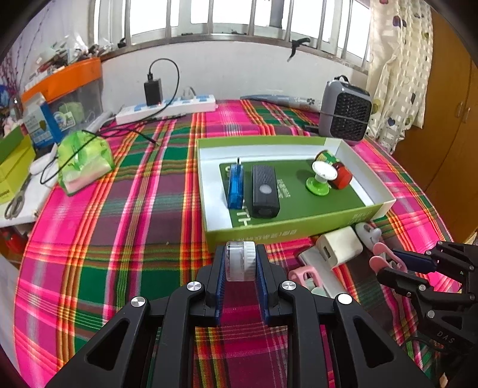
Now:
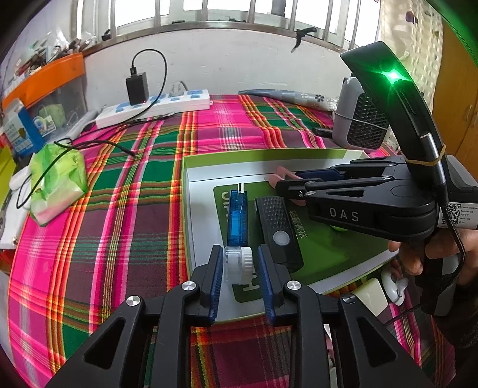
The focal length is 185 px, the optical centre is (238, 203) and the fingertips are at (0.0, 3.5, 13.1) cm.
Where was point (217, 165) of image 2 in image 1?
[222, 147]
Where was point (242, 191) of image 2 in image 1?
[240, 163]
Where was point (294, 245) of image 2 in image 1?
[274, 195]
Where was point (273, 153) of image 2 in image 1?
[265, 139]
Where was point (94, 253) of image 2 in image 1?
[121, 209]
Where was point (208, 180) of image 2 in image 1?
[215, 159]
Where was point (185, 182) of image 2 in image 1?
[198, 159]
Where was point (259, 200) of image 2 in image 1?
[254, 167]
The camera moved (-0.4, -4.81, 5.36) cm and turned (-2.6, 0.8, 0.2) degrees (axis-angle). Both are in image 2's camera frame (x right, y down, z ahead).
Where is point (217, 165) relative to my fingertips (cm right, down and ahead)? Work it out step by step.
Same point in image 1: (222, 147)
Lens distortion: too large to triangulate
Estimated depth ≈ 18.3 cm
Right of the camera = (x - centre x) × depth / focal length = (217 - 238) × 18.3 / 185 = -2.1 cm
Down from the camera = (y - centre y) × depth / focal length = (165 - 203) × 18.3 / 185 = -3.8 cm
Offset = (right, down, depth) - fingertips = (-2.1, -3.8, 18.3) - (0.0, 3.5, 13.1) = (-2.1, -7.3, 5.2) cm
Would closing now pinch that exact spot? no
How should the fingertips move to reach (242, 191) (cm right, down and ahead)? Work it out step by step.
Same point in image 1: (240, 163)
Lens distortion: small
Corrected for the turn = (240, 163) rotated by (2.6, -0.8, -0.2) degrees = (237, 154)
Parallax in y = 154 - 191 = -37 px
Pixels from centre = 154 - 203 = -49 px
Depth = (focal length × move down - pixels from centre × move ahead) / parallax = (185 × (-4.81) - (-49) × 5.36) / (-37) = (-889.85 - (-262.64)) / (-37) = -627.21 / (-37) = 17.0 cm
Right of the camera = (x - centre x) × depth / focal length = (242 - 238) × 17.0 / 185 = 0.4 cm
Down from the camera = (y - centre y) × depth / focal length = (191 - 203) × 17.0 / 185 = -1.1 cm
Offset = (right, down, depth) - fingertips = (0.4, -1.1, 17.0) - (0.0, 3.5, 13.1) = (0.4, -4.6, 3.9) cm
Would closing now pinch that exact spot? no
